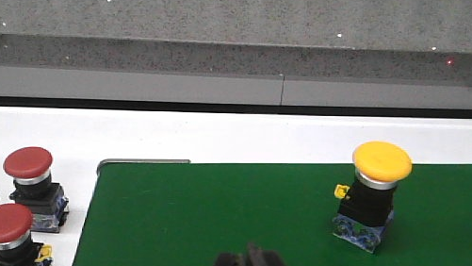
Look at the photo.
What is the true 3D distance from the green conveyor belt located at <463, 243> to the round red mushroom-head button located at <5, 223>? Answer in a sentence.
It's about 0.339 m.
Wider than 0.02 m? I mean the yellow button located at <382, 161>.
Yep.
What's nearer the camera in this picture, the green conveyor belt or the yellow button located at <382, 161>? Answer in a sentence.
That would be the yellow button.
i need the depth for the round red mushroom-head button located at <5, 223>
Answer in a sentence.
It's roughly 0.337 m from the lens.
